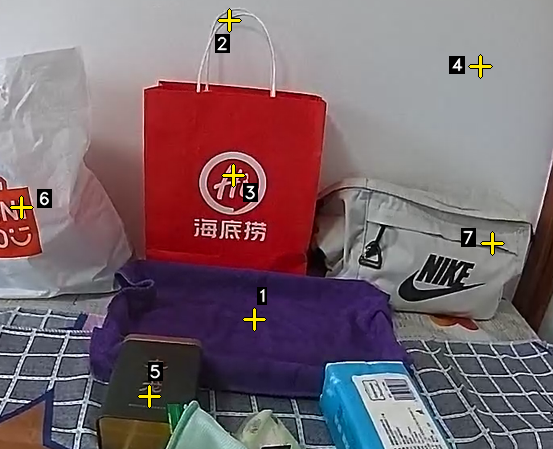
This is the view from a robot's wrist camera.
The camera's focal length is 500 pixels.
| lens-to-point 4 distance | 0.763 m |
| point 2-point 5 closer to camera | point 5 |
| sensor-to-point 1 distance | 0.618 m |
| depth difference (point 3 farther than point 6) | 0.120 m |
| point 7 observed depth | 0.718 m |
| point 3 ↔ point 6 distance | 0.267 m |
